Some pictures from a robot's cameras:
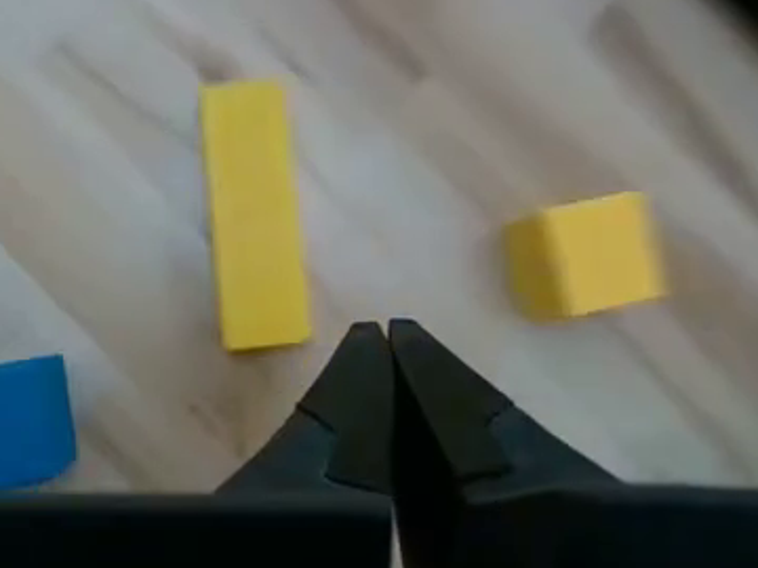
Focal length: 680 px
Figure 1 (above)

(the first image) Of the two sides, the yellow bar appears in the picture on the left.
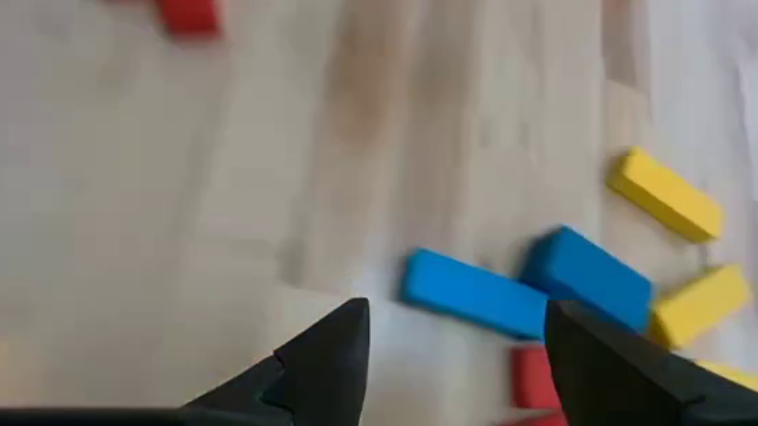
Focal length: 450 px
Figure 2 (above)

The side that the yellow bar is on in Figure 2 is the right.
